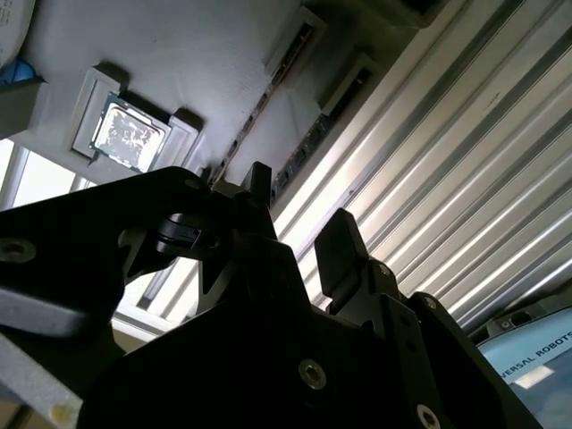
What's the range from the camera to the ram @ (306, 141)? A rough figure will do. 0.21 m
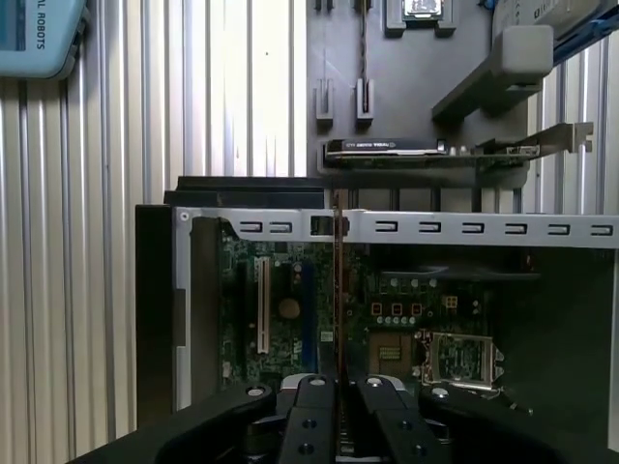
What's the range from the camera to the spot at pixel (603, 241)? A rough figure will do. 0.19 m
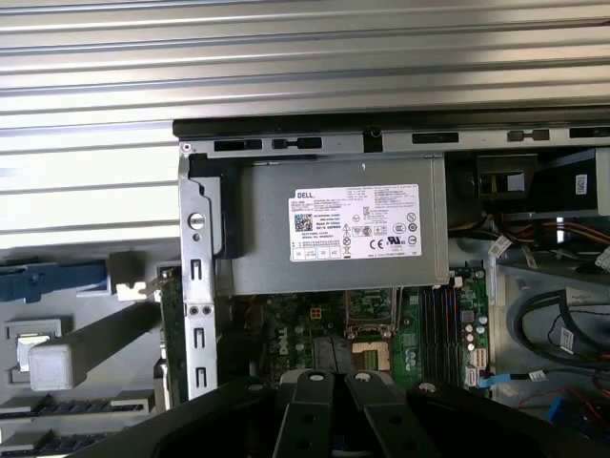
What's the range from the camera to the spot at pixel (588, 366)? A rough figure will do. 0.36 m
